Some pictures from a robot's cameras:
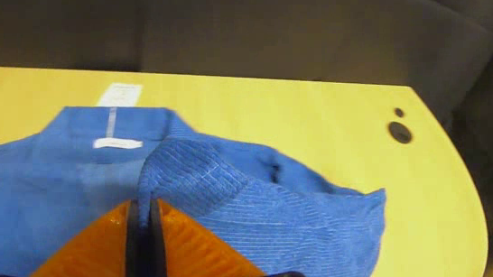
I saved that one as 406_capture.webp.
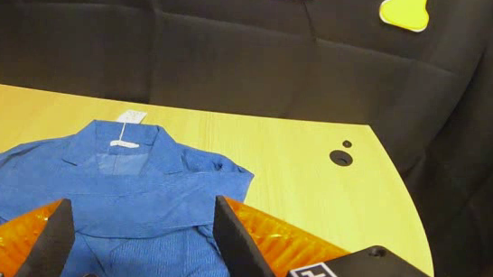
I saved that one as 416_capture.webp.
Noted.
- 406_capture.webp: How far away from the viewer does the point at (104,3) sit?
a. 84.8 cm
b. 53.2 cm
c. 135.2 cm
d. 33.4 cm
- d
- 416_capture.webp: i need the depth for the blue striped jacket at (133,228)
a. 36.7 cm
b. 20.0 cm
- a
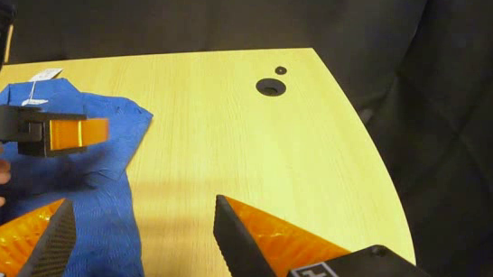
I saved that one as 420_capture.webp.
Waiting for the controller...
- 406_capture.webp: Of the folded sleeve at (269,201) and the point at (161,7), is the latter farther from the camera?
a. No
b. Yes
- b
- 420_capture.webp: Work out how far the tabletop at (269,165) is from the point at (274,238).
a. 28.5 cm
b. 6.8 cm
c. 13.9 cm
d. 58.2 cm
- a
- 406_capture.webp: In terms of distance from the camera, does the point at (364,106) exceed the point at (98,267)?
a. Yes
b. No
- a
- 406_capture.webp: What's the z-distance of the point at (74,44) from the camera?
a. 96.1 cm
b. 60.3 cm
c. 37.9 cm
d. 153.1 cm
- c
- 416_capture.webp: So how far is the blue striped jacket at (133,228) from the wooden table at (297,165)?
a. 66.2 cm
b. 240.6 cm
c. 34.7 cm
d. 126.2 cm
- c
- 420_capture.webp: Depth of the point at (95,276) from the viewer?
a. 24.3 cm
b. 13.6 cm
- a
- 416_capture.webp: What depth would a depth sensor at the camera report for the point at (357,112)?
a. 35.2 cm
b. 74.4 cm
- b
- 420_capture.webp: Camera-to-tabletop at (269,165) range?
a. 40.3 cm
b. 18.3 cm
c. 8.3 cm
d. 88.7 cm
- a
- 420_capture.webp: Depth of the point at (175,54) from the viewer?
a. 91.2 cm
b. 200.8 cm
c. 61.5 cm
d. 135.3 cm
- c
